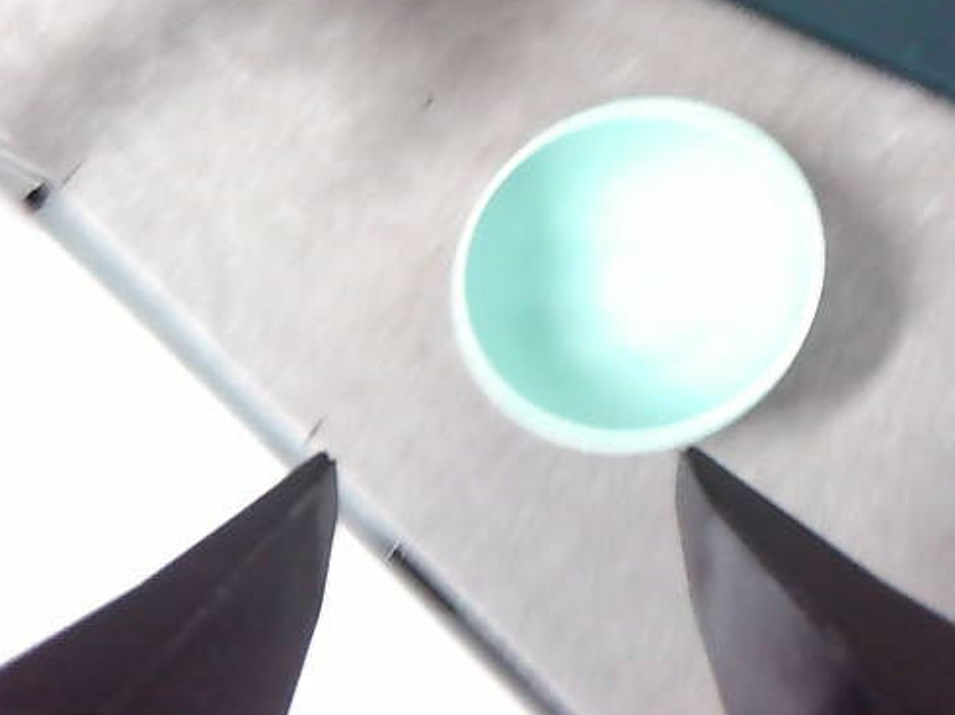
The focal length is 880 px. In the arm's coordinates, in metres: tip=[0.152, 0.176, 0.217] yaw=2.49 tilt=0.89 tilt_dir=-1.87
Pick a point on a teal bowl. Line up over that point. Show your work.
Teal bowl: at (640, 265)
Going straight down, the gripper lands at: (740, 599)
Gap right in the picture ≈ -0.024 m
Gap up in the picture ≈ 0.122 m
Picture right, in the arm's axes = (cos(yaw), sin(yaw)) = (cos(2.49), sin(2.49)) = (-0.795, 0.606)
Picture up, in the arm's axes = (-sin(yaw), cos(yaw)) = (-0.606, -0.795)
Move = gap right × picture right + gap up × picture up = -0.024 × (-0.795, 0.606) + 0.122 × (-0.606, -0.795) = (-0.055, -0.112) m
New position = tip + move = (0.152, 0.176) + (-0.055, -0.112) = (0.097, 0.064) m
Distance to move = √((-0.055)² + (-0.112)²) = 0.125 m
Lined up to begin with (within 0.02 m)? 0.125 ≥ 0.02, so no
